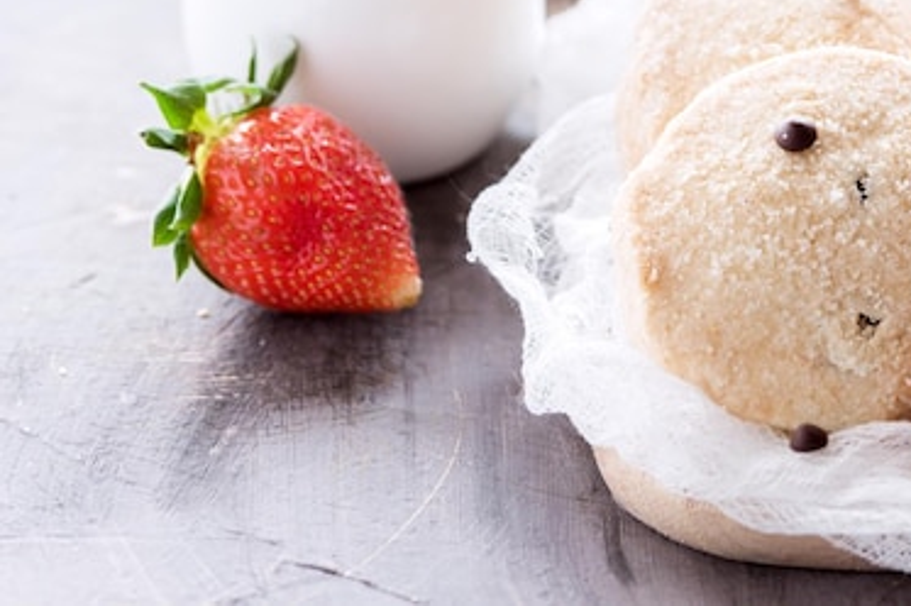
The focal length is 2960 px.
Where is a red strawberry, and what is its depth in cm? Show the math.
Position in the image: (282, 201)
Edge pixels: (145, 89), (411, 304)
Size in the image = √((411 - 145)² + (304 - 89)²) = 342 px
Real size ≈ 5.6 cm
Distance from the camera = focal length × real size / size in the image = 2960 × 5.6 / 342 = 48.5 cm
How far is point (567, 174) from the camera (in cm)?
51.1
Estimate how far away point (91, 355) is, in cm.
48.0
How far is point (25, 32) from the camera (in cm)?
56.6
